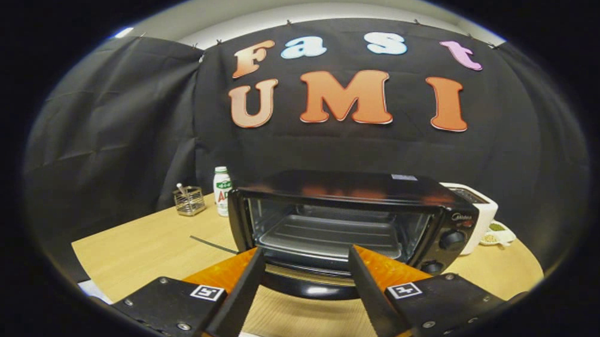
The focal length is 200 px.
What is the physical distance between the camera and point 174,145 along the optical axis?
103.5 centimetres

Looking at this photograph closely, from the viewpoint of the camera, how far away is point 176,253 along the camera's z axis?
35.7 cm

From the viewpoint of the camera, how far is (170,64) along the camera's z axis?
2.815 feet

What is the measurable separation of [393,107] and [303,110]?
0.379 m

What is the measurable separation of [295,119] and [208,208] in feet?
1.877

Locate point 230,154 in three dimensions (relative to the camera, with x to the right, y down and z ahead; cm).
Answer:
(-38.4, -9.4, 103.5)

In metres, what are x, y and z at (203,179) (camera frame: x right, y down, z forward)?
(-0.628, 0.072, 1.156)

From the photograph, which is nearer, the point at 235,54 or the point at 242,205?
the point at 242,205

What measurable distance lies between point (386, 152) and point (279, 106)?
1.741 feet

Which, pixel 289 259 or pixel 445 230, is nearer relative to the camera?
pixel 445 230

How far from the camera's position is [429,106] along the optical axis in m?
0.611

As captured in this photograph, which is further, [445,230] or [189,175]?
[189,175]

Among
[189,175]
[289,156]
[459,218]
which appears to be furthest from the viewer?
[189,175]

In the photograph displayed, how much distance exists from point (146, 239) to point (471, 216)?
71.4 cm

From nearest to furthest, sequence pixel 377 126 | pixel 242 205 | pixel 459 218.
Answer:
pixel 459 218 → pixel 242 205 → pixel 377 126

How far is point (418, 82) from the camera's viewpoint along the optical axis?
1.991ft

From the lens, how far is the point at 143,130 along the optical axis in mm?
821

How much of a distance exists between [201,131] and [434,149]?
1.248 meters

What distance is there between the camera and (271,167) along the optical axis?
94.2 centimetres

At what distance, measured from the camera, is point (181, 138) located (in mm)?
1070

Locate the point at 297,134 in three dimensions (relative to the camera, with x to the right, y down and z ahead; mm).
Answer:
(-14, -173, 859)

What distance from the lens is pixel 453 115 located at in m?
0.574

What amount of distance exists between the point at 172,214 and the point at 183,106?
827mm
